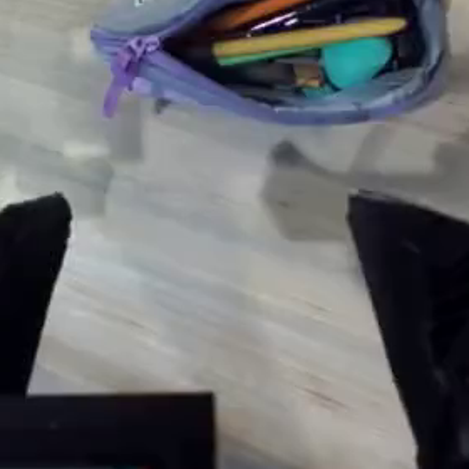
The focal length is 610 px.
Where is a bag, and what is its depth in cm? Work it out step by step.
Position in the image: (166, 7)
Edges: (94, 26), (446, 26)
Size in pixels = 446 − 94 = 352 px
Real size ≈ 20.7 cm
Distance = focal length × real size ÷ size in pixels = 610 × 20.7 ÷ 352 = 35.9 cm
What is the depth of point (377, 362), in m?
0.417
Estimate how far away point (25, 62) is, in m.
0.483
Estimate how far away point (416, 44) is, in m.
0.364
